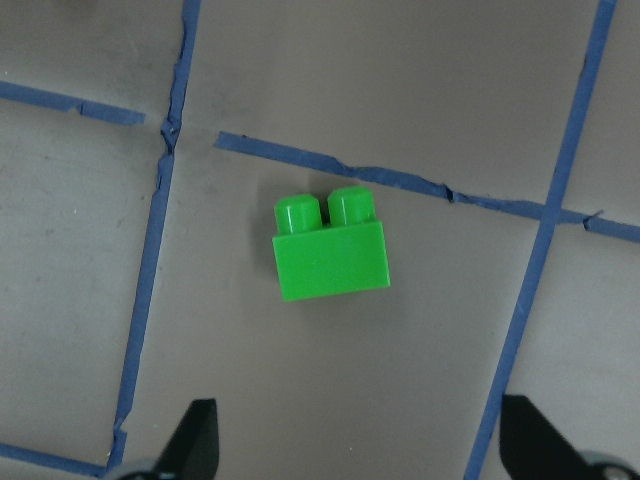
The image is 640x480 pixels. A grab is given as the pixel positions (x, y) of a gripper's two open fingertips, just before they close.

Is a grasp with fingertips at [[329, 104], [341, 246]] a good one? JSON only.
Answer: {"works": false, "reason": "finger_hits_object"}

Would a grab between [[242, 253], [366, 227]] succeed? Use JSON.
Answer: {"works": false, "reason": "finger_hits_object"}

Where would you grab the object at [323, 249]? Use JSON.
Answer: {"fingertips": [[261, 249], [398, 226]]}

